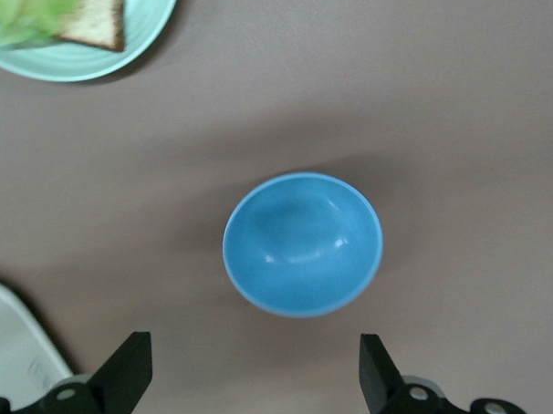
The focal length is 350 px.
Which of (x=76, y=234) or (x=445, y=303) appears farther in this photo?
(x=445, y=303)

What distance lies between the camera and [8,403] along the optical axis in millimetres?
99

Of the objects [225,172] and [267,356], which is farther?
[267,356]

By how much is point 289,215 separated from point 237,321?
0.139 metres

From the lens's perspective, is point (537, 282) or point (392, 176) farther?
point (537, 282)

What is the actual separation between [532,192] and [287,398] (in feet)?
1.154

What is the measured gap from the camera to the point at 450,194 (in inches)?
13.41

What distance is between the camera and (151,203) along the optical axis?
334 mm

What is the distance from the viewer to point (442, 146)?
0.324 meters

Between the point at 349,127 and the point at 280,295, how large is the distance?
0.167 meters

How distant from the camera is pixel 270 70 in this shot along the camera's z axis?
297 mm

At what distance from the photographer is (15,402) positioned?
12.56 inches

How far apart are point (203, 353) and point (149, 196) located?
19.1cm

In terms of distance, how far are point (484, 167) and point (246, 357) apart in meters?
0.320

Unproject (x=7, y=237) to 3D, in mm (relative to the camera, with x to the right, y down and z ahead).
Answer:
(-261, 30, 342)

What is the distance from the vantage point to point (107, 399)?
0.114 m

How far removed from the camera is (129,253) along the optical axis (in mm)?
352

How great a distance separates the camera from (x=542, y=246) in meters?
0.363

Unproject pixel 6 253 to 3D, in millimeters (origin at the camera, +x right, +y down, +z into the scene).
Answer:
(-266, 46, 348)

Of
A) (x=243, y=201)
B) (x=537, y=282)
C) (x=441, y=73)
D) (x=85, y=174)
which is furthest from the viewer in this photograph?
(x=537, y=282)

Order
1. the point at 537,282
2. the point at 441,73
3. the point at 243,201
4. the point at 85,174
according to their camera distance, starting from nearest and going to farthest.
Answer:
the point at 243,201 < the point at 441,73 < the point at 85,174 < the point at 537,282

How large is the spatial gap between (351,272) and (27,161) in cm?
30.9

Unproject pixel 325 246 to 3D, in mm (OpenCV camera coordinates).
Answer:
(47, 38, 338)
